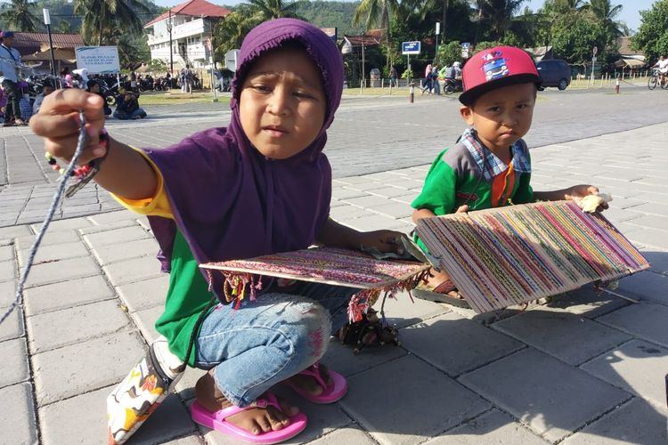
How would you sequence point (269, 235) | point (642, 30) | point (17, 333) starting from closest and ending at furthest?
point (269, 235), point (17, 333), point (642, 30)

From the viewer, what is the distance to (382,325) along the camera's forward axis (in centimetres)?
208

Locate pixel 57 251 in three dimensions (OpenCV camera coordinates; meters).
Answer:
(-1.68, 0.18, 3.29)

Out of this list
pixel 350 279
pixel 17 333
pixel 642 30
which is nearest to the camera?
pixel 350 279

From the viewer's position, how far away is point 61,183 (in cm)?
106

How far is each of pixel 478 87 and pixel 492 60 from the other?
0.42 ft

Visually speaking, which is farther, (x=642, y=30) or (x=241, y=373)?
(x=642, y=30)

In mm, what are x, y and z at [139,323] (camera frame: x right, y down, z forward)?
(-828, 430, 2301)

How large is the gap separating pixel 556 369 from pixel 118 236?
9.17 ft

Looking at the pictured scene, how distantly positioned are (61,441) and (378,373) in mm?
1012

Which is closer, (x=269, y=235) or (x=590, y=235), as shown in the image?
(x=269, y=235)

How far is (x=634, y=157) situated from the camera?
601cm

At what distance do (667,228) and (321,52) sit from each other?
299 cm

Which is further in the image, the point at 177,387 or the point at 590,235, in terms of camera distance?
the point at 590,235

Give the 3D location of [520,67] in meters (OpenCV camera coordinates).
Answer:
(0.80, -0.67, 2.33)

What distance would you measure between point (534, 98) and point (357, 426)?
1.70 metres

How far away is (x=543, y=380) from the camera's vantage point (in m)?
1.84

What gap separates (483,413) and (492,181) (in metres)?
1.21

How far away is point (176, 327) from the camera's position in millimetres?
1610

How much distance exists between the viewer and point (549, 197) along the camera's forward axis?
9.20 feet

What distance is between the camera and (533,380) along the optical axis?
184cm

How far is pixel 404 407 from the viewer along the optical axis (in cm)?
171

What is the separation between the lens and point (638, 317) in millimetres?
2303
